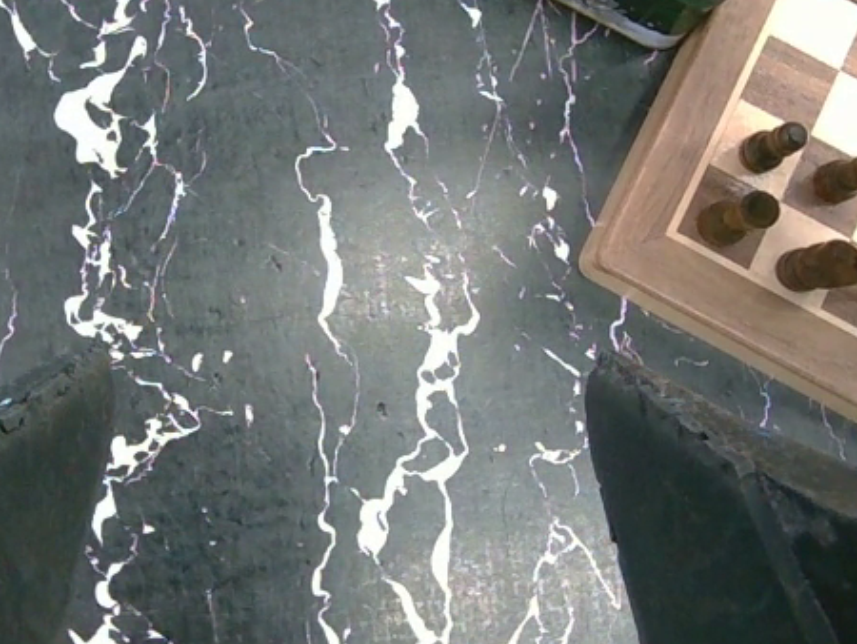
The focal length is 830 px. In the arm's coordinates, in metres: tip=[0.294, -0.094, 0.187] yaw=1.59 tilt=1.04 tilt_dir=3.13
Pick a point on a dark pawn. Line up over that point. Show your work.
Dark pawn: pixel (842, 176)
Spot straight below the gripper: (330, 385)
Gap right in the picture ~ 0.186 m
Gap up in the picture ~ 0.075 m
Picture right, in the arm's axes = (cos(yaw), sin(yaw)) = (cos(1.59), sin(1.59)) = (-0.019, 1.000)
Picture up, in the arm's axes = (-sin(yaw), cos(yaw)) = (-1.000, -0.019)
Move = gap right * picture right + gap up * picture up = 0.186 * (-0.019, 1.000) + 0.075 * (-1.000, -0.019) = (-0.079, 0.185) m
Target = tip + move = (0.294, -0.094) + (-0.079, 0.185) = (0.215, 0.091) m
Distance to move = sqrt((-0.079)**2 + 0.185**2) = 0.201 m
Lined up to begin with (within 0.02 m)? 0.201 >= 0.02, so no
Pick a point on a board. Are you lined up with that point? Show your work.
Board: pixel (793, 52)
Spot straight below the gripper: (330, 385)
Gap right in the picture ~ 0.180 m
Gap up in the picture ~ 0.129 m
Picture right, in the arm's axes = (cos(yaw), sin(yaw)) = (cos(1.59), sin(1.59)) = (-0.019, 1.000)
Picture up, in the arm's axes = (-sin(yaw), cos(yaw)) = (-1.000, -0.019)
Move = gap right * picture right + gap up * picture up = 0.180 * (-0.019, 1.000) + 0.129 * (-1.000, -0.019) = (-0.132, 0.178) m
Target = tip + move = (0.294, -0.094) + (-0.132, 0.178) = (0.162, 0.084) m
Distance to move = sqrt((-0.132)**2 + 0.178**2) = 0.222 m
Lined up (within 0.02 m)? 0.222 >= 0.02, so no
